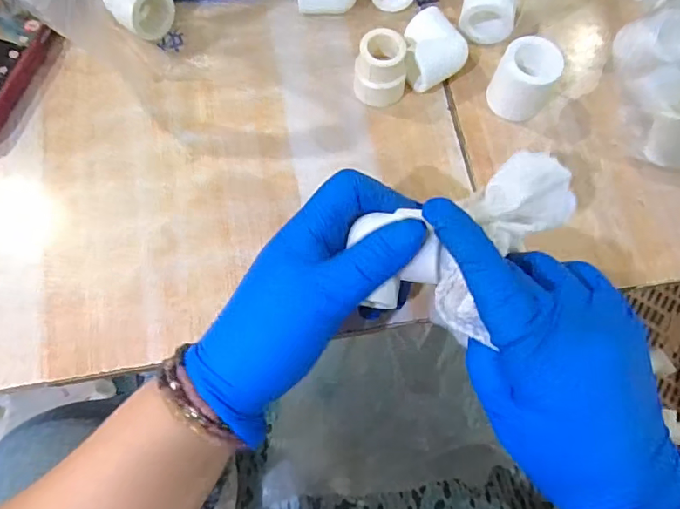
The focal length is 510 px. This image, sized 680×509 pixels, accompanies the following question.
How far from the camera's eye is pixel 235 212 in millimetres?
316

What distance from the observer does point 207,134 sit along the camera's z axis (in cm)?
33.0

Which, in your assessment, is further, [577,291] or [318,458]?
[318,458]

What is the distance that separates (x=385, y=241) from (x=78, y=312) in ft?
0.639

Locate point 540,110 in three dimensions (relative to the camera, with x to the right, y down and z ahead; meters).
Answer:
(0.134, -0.096, 0.338)

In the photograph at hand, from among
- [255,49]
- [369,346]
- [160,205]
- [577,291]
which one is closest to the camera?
[577,291]

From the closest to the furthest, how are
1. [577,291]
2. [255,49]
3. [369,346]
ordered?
[577,291] → [255,49] → [369,346]

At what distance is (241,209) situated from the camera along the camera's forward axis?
1.038ft

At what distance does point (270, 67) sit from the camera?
0.343 m

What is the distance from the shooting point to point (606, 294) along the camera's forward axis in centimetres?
22.3

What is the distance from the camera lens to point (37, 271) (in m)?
0.304

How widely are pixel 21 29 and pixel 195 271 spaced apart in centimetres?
20.5

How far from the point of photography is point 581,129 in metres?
0.334

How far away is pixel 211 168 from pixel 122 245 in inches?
2.82

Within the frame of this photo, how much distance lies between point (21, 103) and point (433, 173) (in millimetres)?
272

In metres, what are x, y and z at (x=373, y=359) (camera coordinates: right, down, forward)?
(0.043, 0.135, 0.654)

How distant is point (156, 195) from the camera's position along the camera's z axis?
1.033 ft

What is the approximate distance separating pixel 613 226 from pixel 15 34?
0.405 m

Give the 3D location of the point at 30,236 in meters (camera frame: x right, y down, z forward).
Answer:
(-0.189, -0.011, 0.309)

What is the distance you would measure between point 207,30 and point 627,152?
0.291m

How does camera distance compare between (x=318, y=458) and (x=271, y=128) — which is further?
(x=318, y=458)

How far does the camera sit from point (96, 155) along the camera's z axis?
0.326 meters
